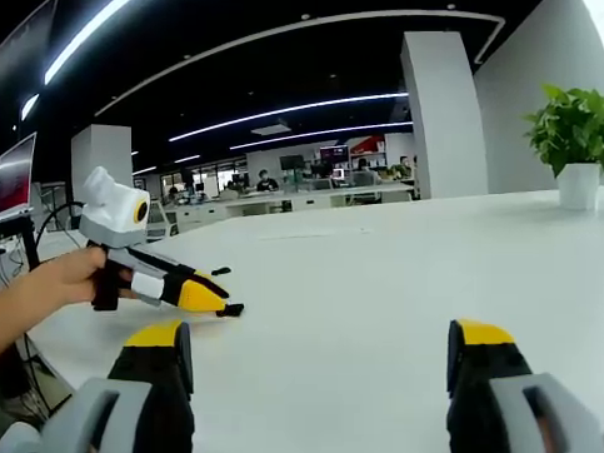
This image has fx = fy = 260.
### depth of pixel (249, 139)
I'd say 5.089 m.

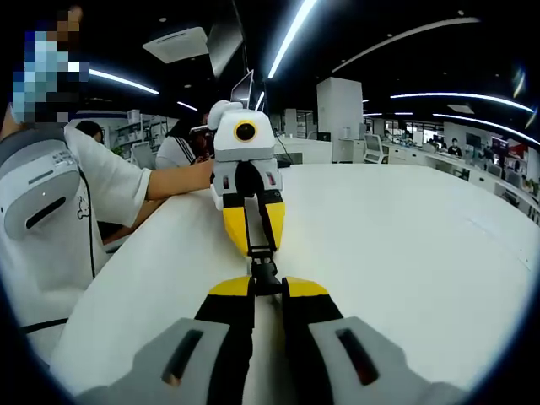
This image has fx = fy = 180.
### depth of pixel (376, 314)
I'd say 0.102 m.

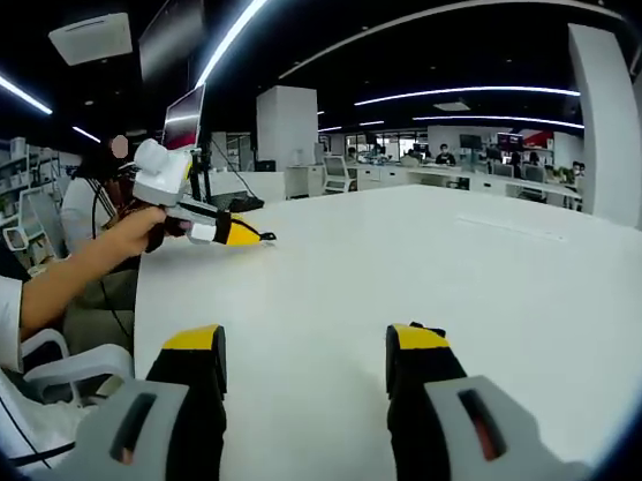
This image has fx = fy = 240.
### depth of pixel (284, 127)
I'd say 4.557 m.

